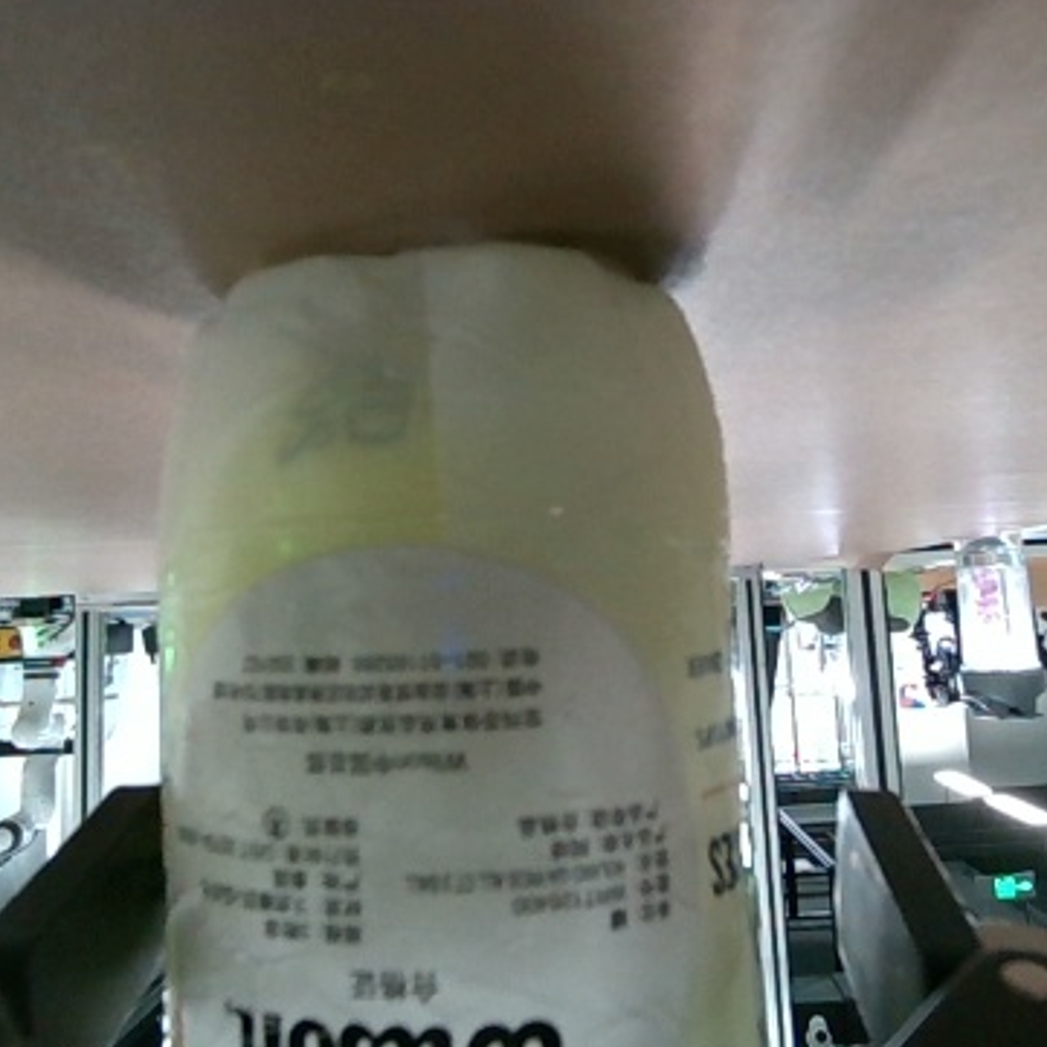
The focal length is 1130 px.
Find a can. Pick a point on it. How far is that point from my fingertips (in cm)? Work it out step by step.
Where the fingertips would meet: at (507, 852), depth ≈ 16.4 cm
Can: at (439, 677), depth ≈ 11.1 cm
Forward = object depth − fingertip depth = 11.1 − 16.4 = -5.3 cm
Right of the fingertips ≈ -0.3 cm
Down from the fingertips ≈ -3.8 cm
Distance = √(forward² + right² + down²) = √((-5.3)² + (-0.3)² + (-3.8)²) = 6.5 cm
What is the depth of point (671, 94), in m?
0.10
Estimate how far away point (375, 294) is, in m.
0.12
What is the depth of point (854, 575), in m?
1.34
